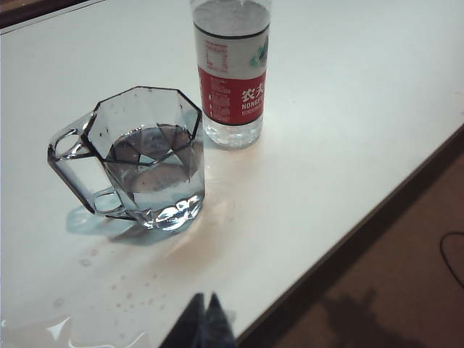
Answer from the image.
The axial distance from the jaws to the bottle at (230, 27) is 0.22 metres.
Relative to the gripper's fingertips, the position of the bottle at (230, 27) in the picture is higher.
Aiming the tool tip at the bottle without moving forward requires 0.00 metres right and 0.05 metres up.
